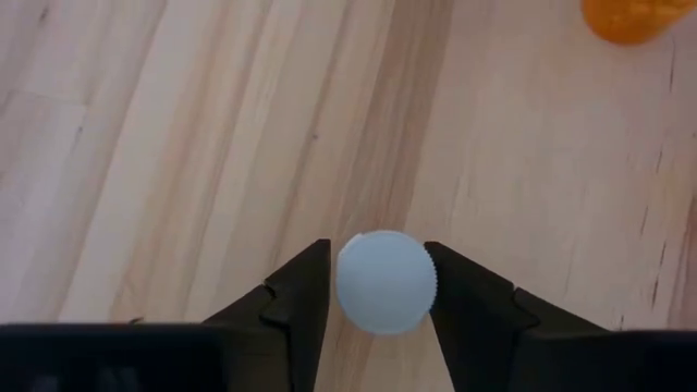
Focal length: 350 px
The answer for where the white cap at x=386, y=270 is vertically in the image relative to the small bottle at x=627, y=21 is down.
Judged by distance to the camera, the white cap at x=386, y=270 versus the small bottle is closer.
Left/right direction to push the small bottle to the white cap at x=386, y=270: left.
